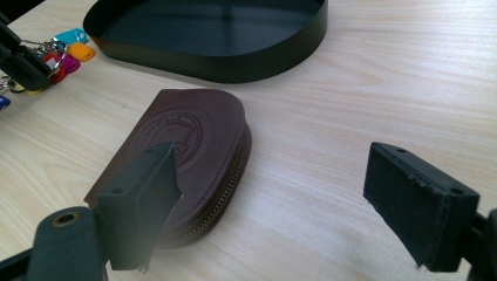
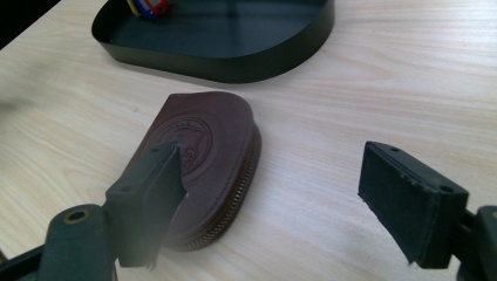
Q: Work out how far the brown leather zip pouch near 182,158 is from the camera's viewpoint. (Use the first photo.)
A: around 6.0 inches
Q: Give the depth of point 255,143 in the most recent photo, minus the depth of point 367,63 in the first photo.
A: -1.3 inches
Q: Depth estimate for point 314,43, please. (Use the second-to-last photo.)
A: around 8.5 inches
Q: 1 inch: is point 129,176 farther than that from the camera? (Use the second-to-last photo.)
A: yes
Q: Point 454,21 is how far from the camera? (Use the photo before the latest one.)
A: around 8.1 inches
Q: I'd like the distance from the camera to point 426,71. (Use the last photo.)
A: around 6.9 inches
